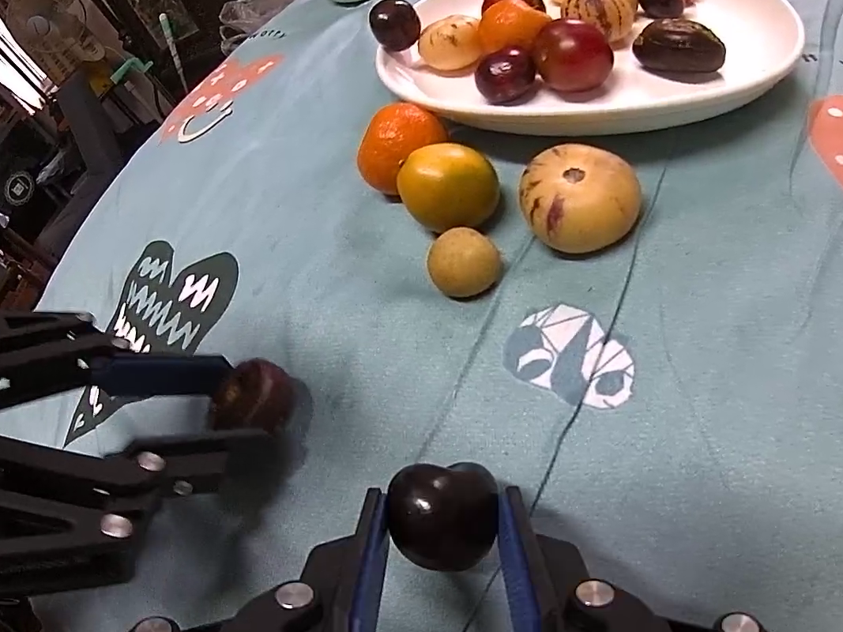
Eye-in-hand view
What does the small yellow fruit at column 463, row 261 measure across? (Unit: centimetres)
Answer: 2.6
In this picture, how far from the camera is the small yellow fruit at column 463, row 261? (Unit: centimetres)
Answer: 16.9
Checking: how far is the white plate at column 762, row 29 from the small dark plum at column 442, row 511? (Unit: centimetres)
Answer: 30.2
